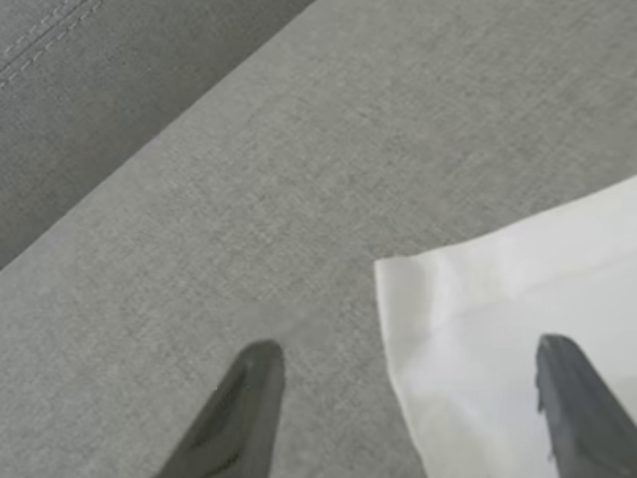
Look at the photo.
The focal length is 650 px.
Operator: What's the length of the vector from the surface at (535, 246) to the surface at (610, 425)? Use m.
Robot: 0.059
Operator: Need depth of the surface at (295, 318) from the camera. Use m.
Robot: 0.146
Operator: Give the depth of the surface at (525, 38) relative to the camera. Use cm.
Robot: 16.5
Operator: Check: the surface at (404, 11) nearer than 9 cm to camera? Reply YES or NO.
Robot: NO
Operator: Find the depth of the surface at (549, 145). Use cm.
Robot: 14.5
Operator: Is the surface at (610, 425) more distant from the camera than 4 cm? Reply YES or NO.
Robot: YES
